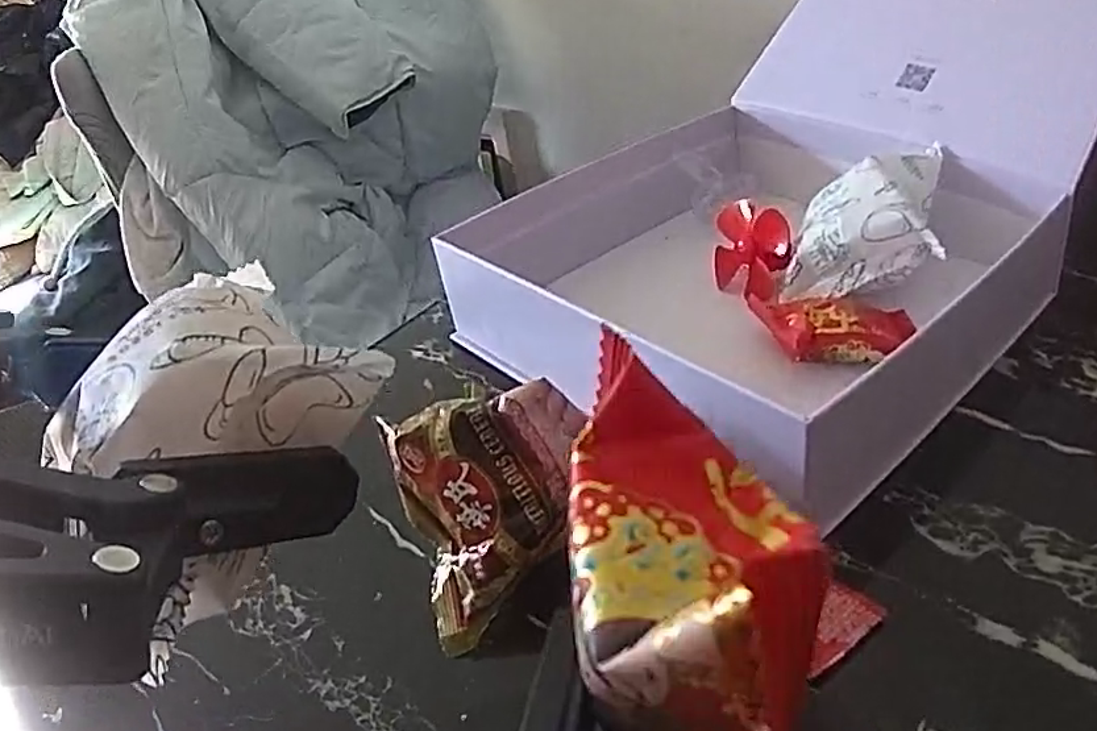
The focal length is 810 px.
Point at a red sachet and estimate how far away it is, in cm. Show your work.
Pixel: (698, 577)
Edges: (576, 618), (810, 667)
Apparent span = √((810 - 576)² + (667 - 618)²) = 239 px
Physical span ≈ 2.6 cm
Distance from the camera = focal length · physical span / apparent span = 810 · 2.6 / 239 = 8.8 cm
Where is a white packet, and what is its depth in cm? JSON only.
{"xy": [867, 232], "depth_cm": 35.4}
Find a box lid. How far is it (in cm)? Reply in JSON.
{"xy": [976, 12], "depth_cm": 41.2}
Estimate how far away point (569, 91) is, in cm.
92.4
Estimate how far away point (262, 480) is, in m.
0.14
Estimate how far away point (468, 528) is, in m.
0.26
